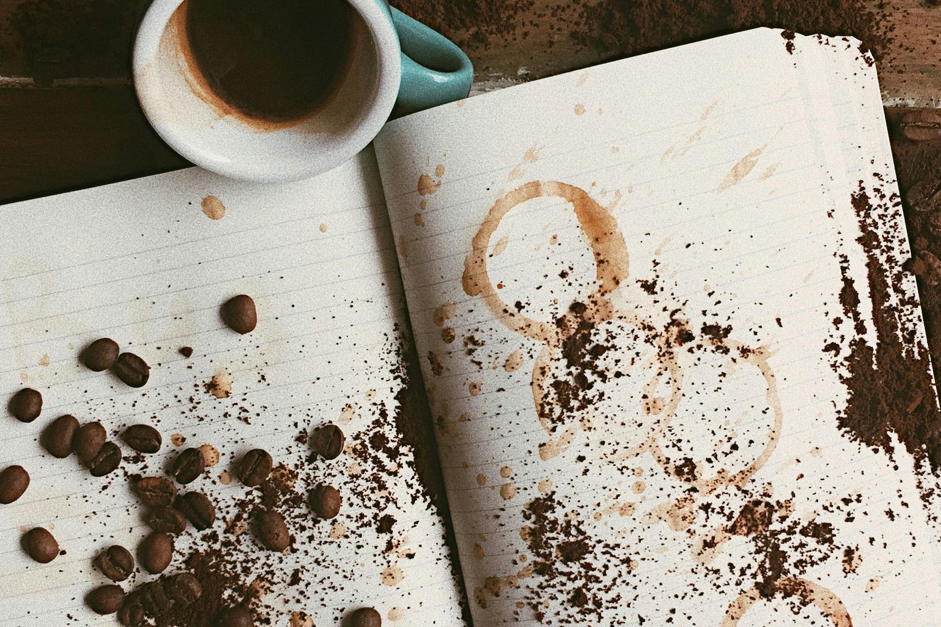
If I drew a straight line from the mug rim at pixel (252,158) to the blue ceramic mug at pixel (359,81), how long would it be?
3.3 cm

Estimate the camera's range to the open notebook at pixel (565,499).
36.3 cm

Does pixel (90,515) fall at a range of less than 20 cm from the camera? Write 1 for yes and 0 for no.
0

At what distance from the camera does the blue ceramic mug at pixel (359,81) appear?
33.6 cm

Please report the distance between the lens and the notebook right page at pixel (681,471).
36.4 cm

